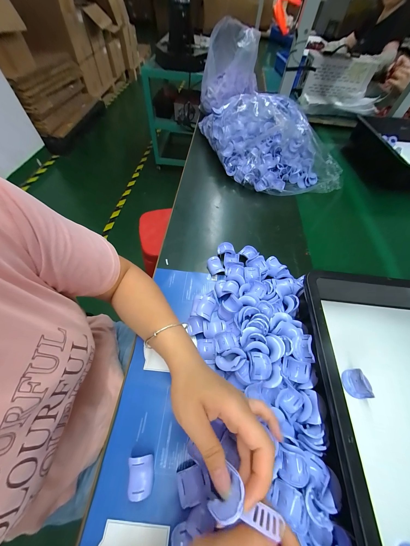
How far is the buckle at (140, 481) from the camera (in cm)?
22.4
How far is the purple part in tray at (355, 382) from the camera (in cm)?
27.5
